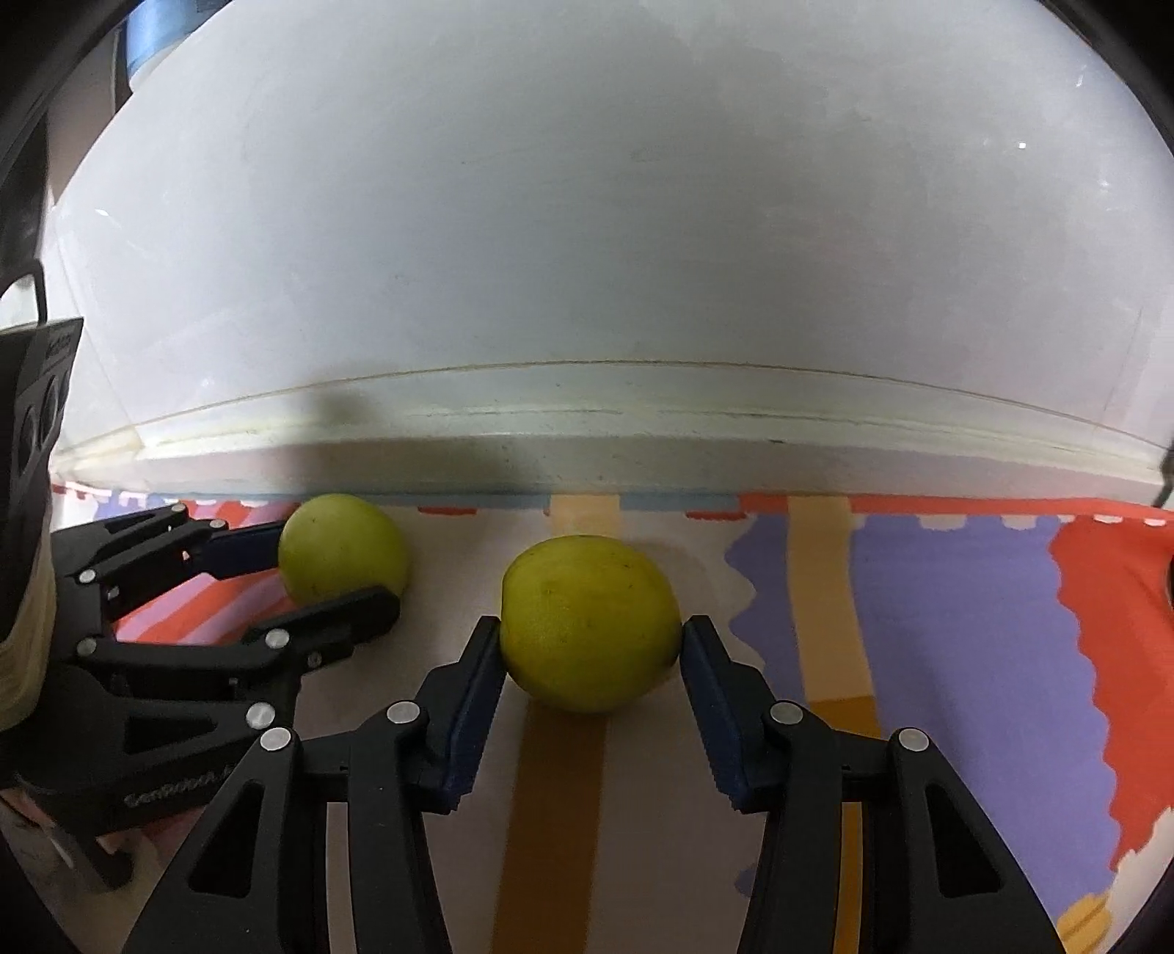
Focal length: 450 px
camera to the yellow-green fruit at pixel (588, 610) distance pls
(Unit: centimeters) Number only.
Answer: 9.9
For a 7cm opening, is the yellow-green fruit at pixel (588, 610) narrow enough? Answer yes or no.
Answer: yes
